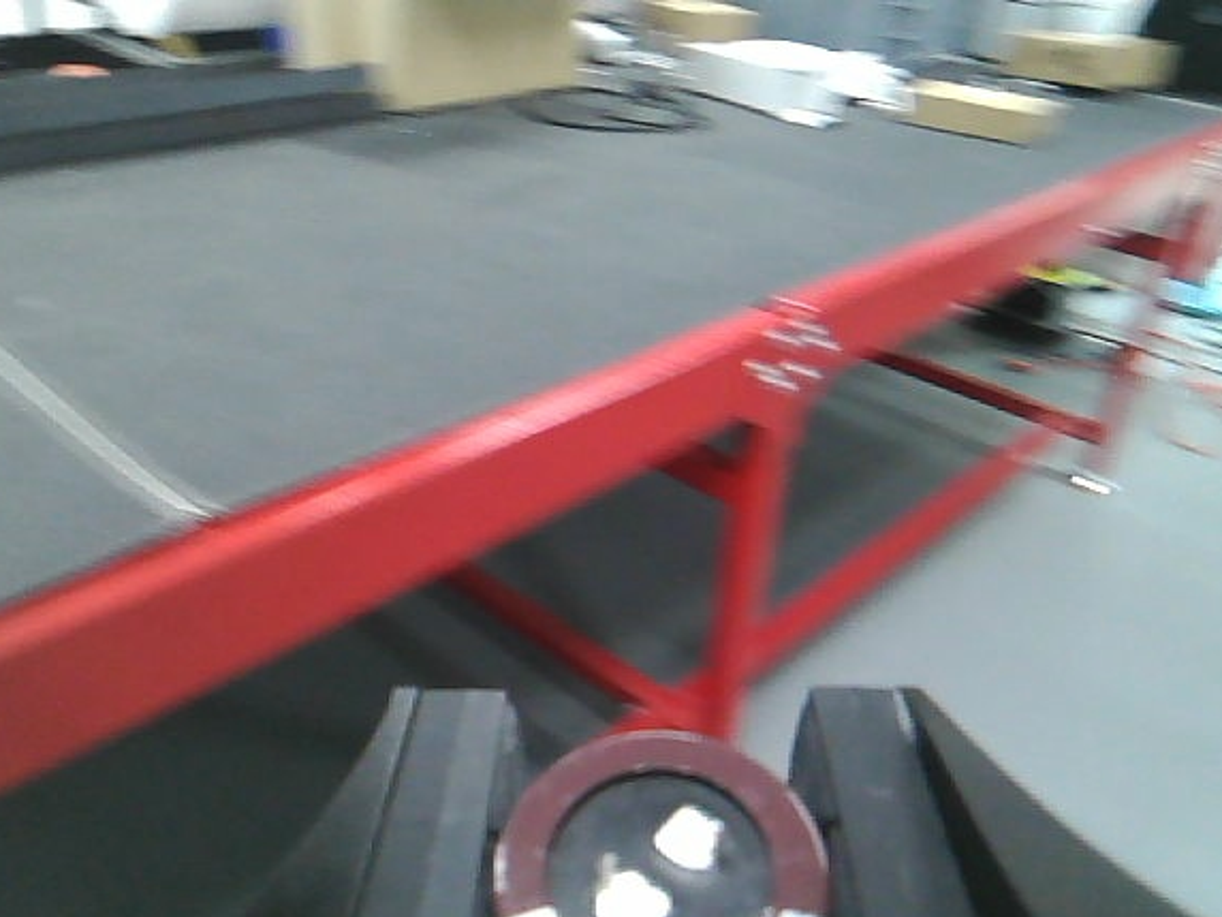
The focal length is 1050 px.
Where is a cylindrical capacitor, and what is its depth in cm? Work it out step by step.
Pixel: (661, 877)
Endpoints: (494, 877), (827, 877)
Size in the image = 827 − 494 = 333 px
Real size ≈ 2.9 cm
Distance = focal length × real size ÷ size in the image = 1050 × 2.9 ÷ 333 = 9.1 cm
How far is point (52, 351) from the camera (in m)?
0.793
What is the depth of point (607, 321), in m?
0.895
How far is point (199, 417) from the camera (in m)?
0.725
